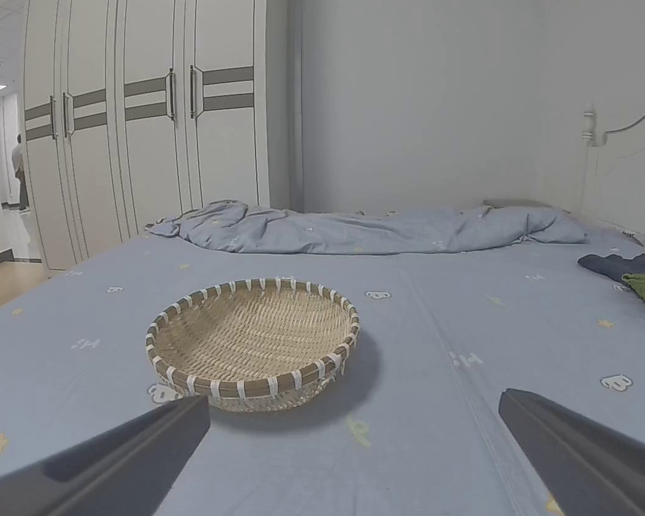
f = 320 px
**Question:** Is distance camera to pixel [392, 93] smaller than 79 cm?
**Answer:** no

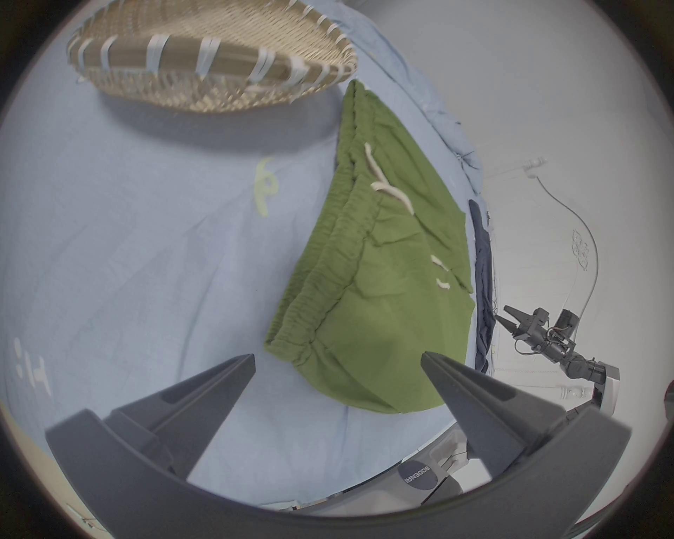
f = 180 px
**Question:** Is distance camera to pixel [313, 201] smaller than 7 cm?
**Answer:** no

